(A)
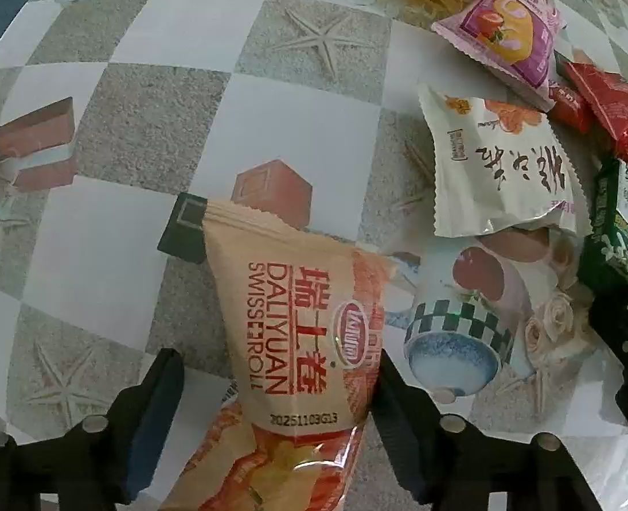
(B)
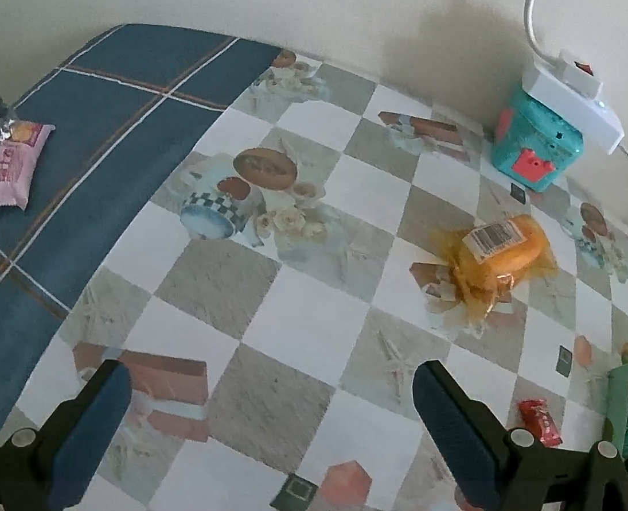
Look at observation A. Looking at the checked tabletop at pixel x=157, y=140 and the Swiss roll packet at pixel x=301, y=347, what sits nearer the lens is the Swiss roll packet.
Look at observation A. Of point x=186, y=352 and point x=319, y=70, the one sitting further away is point x=319, y=70.
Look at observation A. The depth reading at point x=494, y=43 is 12.5cm.
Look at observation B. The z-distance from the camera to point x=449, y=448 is 8.5cm.
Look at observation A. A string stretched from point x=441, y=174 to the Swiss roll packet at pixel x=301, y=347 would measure 8.0cm.
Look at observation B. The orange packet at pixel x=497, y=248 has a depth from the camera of 23.1cm.
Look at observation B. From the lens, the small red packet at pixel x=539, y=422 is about 19.5cm away.
